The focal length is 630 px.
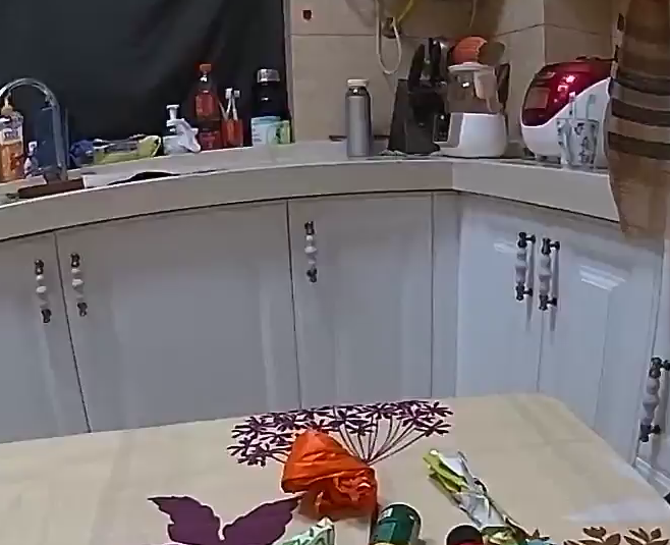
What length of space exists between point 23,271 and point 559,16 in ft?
4.393

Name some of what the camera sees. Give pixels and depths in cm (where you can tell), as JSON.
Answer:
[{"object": "cluttered counter", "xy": [114, 173]}, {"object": "orange crumpled bag", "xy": [333, 474], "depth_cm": 34.0}]

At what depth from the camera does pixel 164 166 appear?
5.226 feet

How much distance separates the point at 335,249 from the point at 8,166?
0.954 metres

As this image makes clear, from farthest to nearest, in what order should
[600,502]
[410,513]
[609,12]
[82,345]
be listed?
1. [609,12]
2. [82,345]
3. [600,502]
4. [410,513]

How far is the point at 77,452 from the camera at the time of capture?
1.444 ft

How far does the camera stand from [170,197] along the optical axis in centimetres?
109.3

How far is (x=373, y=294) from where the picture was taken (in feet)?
4.129

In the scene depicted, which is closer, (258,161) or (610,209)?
(610,209)

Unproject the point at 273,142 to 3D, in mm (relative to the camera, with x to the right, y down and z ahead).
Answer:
(-170, -368, 1717)

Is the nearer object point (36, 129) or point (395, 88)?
point (36, 129)

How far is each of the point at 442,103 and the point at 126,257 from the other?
861 mm

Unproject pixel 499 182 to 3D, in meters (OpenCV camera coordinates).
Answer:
(0.283, -0.165, 1.069)

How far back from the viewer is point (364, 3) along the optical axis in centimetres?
166.6

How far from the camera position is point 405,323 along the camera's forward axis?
1.292 m

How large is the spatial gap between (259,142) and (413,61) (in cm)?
47.8

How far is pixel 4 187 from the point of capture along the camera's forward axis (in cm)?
148.3

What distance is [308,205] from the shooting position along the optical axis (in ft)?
3.897
